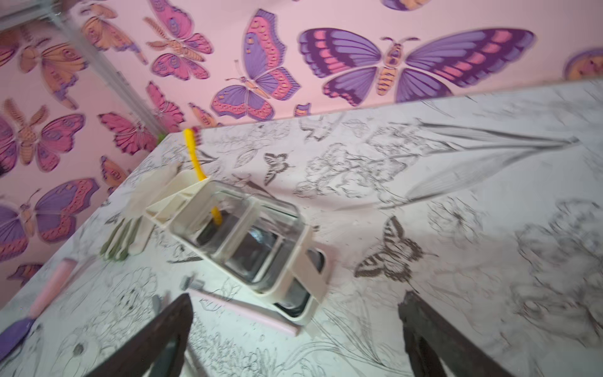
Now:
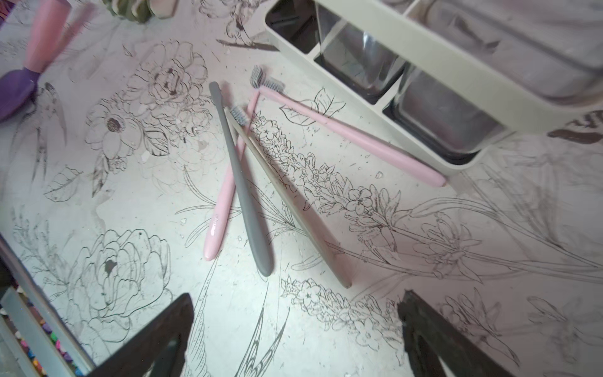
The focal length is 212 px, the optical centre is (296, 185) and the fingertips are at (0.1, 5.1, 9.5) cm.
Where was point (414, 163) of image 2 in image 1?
[275, 323]
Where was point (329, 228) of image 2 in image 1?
out of view
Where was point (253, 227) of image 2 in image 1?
out of view
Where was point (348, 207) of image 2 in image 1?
[242, 375]
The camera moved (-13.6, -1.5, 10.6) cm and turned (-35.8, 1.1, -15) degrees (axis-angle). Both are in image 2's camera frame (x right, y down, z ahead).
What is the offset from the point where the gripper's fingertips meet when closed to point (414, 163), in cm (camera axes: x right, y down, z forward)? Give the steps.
Same point in image 1: (275, 323)
Lens distortion: small
Without the rotation = (275, 323) rotated by (35.8, -1.1, 15) degrees = (261, 168)
Parallax in x = 261 - 414 = -153 px
Pixels from centre = 261 - 296 = -35 px
Depth = (focal length × move right - pixels from centre × move ahead) / parallax = (212 × (-13.6) - (-35) × 10.6) / (-153) = (-2883.2 - (-371)) / (-153) = -2512.2 / (-153) = 16.4 cm
Right of the camera ≈ 9.2 cm
Down from the camera ≈ -1.5 cm
From the fingertips = (right, down, depth) - fingertips = (9.2, -1.5, 16.4) - (0.1, 5.1, 9.5) = (9.1, -6.6, 6.9) cm
Would closing now pinch that exact spot? no
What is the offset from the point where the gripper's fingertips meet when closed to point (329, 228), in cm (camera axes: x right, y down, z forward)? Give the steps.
Same point in image 1: out of view, so can't triangulate
Depth by eye ≈ 18.4 cm
Right of the camera ≈ 2.9 cm
Down from the camera ≈ 3.5 cm
From the fingertips = (right, down, depth) - fingertips = (2.9, 3.5, 18.4) - (0.1, 5.1, 9.5) = (2.8, -1.6, 8.9) cm
Would closing now pinch that exact spot? no
